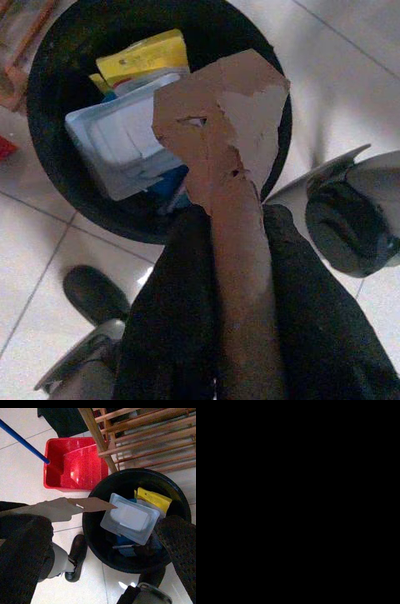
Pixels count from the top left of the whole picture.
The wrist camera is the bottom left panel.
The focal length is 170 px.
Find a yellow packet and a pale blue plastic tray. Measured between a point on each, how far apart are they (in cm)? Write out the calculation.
Yellow packet: pixel (154, 500), depth ≈ 49.9 cm
Pale blue plastic tray: pixel (130, 518), depth ≈ 51.2 cm
Difference in the image plane ≈ 9.0 cm
Depth difference = 51.2 - 49.9 = 1.3 cm
Total distance = √(difference in the image plane² + depth difference²) = √(9.0² + 1.3²) = 9.1 cm
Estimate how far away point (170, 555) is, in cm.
8.8
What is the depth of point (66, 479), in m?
0.780
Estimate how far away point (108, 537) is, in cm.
55.2
